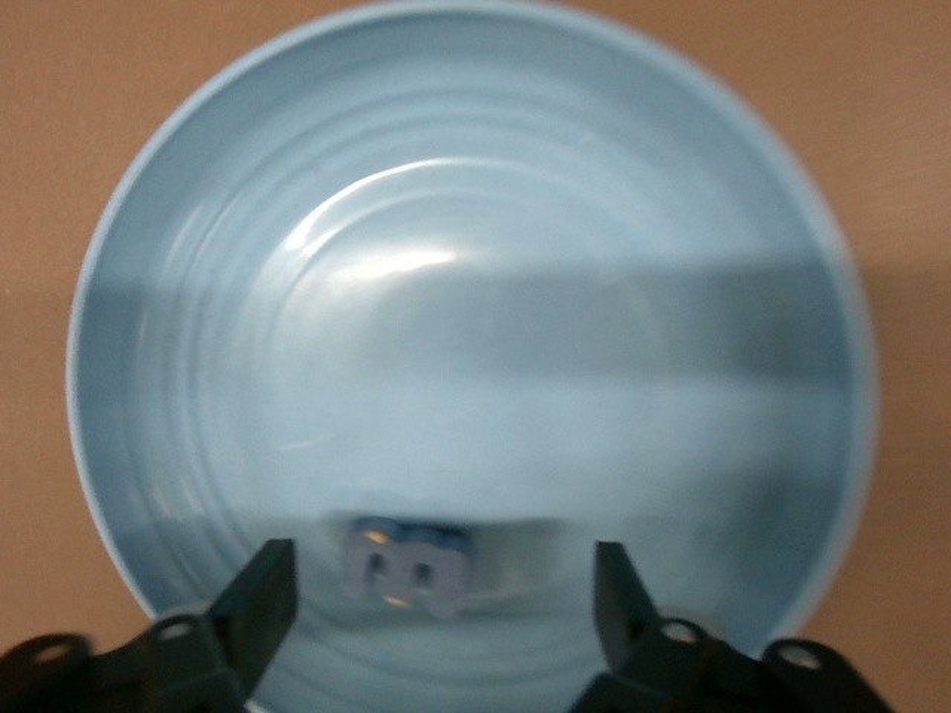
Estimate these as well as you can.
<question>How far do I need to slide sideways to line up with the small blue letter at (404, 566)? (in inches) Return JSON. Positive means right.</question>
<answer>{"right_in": -0.5}</answer>
